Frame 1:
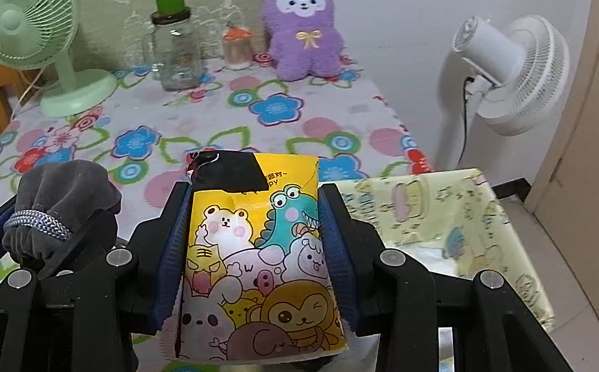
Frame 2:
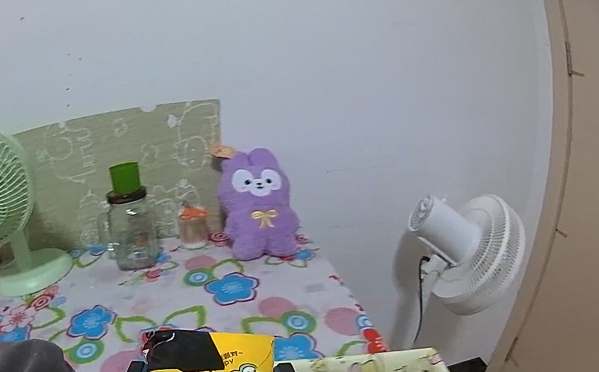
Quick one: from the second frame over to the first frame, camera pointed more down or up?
down
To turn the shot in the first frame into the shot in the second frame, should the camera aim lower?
no
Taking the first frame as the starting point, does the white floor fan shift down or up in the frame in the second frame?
down
